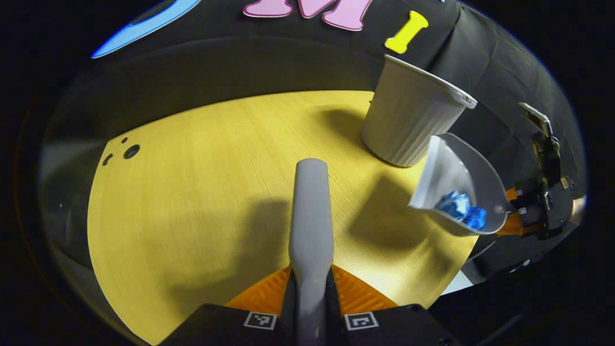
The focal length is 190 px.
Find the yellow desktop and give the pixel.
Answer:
(193, 204)

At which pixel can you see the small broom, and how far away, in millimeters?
(312, 216), 128 millimeters

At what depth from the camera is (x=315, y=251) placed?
0.364 feet

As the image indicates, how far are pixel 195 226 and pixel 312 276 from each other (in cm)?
18.3

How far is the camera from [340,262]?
19.6cm

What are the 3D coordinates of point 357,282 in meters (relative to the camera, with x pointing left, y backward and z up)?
(-0.035, -0.101, -0.085)

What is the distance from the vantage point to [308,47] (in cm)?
33.4

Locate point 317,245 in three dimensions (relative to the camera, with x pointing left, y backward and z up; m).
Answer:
(-0.007, -0.114, -0.056)

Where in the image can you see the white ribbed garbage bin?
[410,113]

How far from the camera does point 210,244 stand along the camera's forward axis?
19.0cm

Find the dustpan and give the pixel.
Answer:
[461, 188]

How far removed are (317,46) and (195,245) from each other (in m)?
0.499

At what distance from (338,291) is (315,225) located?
56 millimetres

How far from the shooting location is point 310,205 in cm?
13.5

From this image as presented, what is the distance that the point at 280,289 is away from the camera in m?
0.095

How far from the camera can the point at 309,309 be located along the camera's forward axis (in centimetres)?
8.2

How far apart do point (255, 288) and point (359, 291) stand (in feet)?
0.224

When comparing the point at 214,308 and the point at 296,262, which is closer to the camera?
the point at 214,308

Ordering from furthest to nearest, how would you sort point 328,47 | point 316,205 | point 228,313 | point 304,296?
1. point 328,47
2. point 316,205
3. point 304,296
4. point 228,313

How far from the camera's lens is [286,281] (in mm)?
106

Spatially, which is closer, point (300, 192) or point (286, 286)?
point (286, 286)
